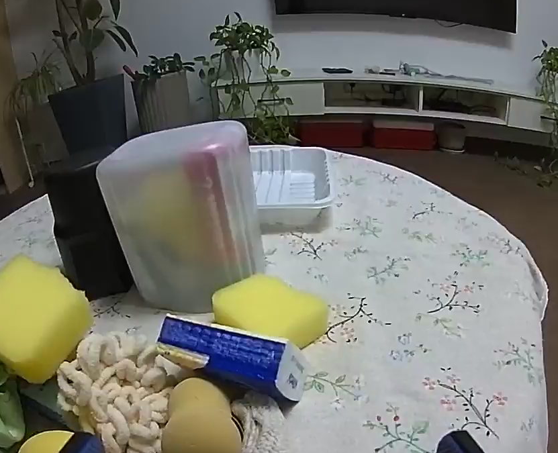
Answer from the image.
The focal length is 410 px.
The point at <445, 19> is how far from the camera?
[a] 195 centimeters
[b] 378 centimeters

a

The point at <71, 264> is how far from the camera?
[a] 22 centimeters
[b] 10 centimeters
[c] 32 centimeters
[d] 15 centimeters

c

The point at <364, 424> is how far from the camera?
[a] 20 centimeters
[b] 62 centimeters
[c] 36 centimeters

a

